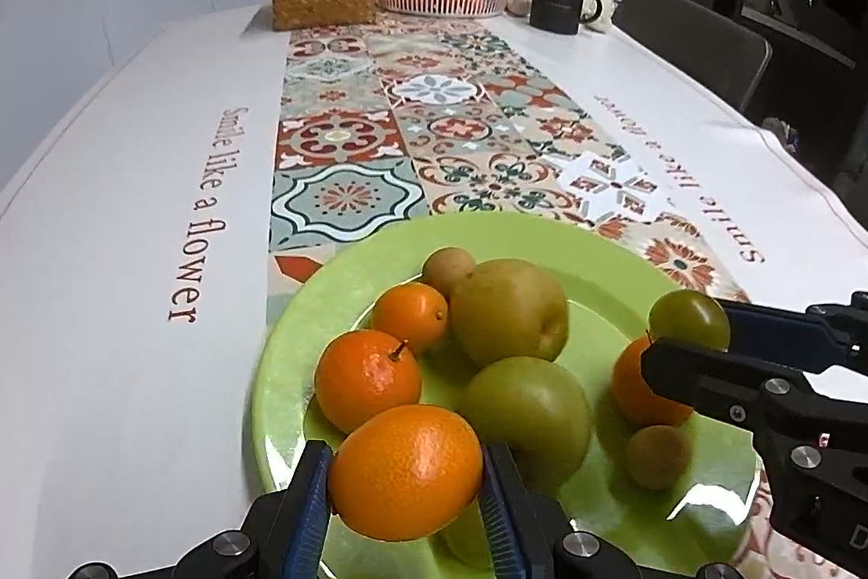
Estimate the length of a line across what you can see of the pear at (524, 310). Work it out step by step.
Physical size ~ 4.9 cm
Opposite edges: (450, 317), (569, 306)
Apparent size = sqrt((569 - 450)**2 + (317 - 306)**2) = 120 px
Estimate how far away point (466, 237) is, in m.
0.25
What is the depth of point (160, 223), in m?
0.29
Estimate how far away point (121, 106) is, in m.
0.44
